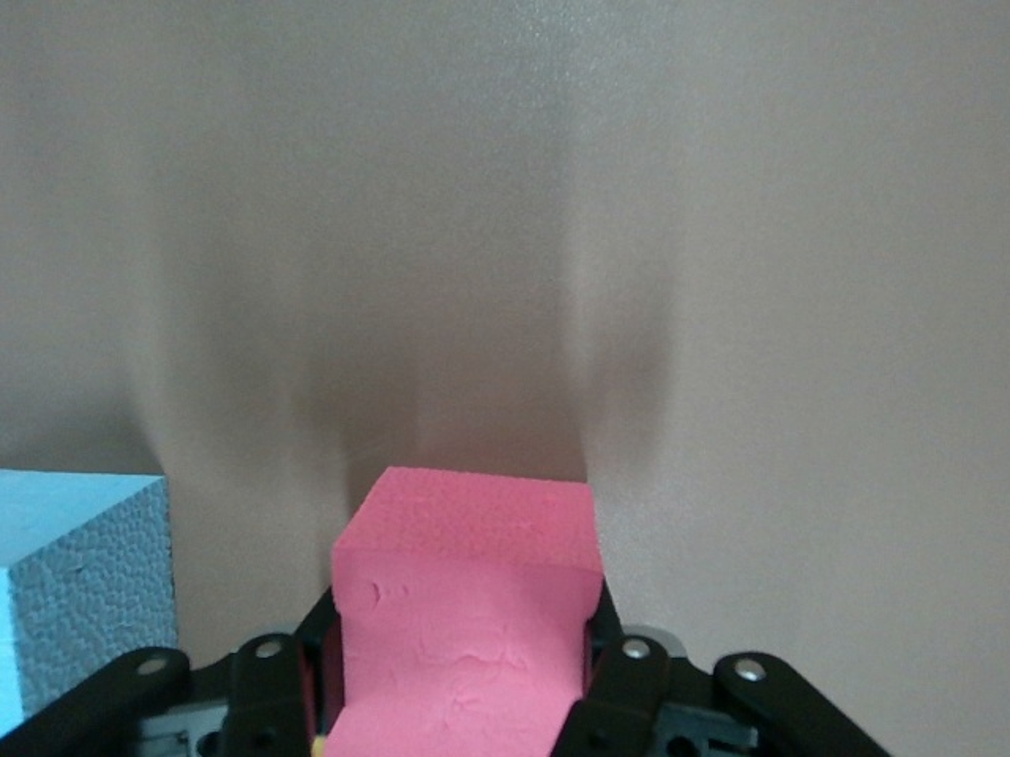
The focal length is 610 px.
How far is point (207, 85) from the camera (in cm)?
16.3
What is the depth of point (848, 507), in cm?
18.4
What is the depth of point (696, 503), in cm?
18.3
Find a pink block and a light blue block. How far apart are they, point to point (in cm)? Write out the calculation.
Pink block: pixel (467, 574), depth ≈ 12.7 cm
Light blue block: pixel (86, 540), depth ≈ 14.8 cm
Gap across the image ≈ 9.5 cm
Depth gap = 14.8 − 12.7 = 2.1 cm
Straight-line distance = √(gap across the image² + depth gap²) = √(9.5² + 2.1²) = 9.7 cm
